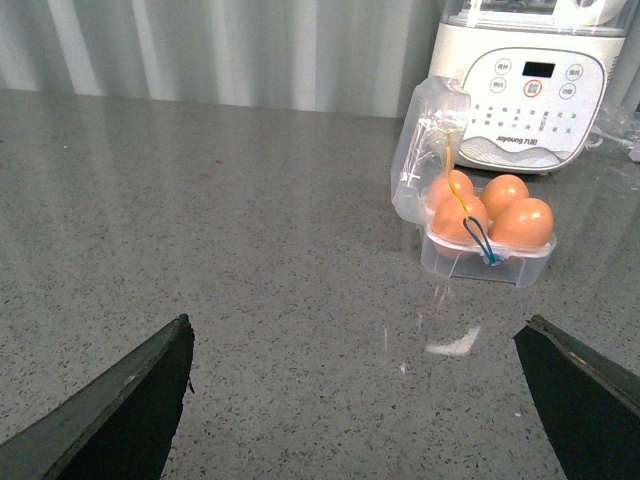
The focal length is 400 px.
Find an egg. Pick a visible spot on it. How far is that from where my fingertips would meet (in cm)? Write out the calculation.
Where the fingertips would meet: at (354, 330), depth ≈ 10.2 cm
Egg: at (523, 227), depth ≈ 30.2 cm
Forward = object depth - fingertip depth = 30.2 - 10.2 = 20.0 cm
Right of the fingertips ≈ 14.6 cm
Down from the fingertips ≈ -3.6 cm
Total distance = √(forward² + right² + down²) = √(20.0² + 14.6² + (-3.6)²) = 25.0 cm
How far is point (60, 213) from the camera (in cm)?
38.7
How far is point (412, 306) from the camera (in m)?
0.296
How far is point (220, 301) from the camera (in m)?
0.291
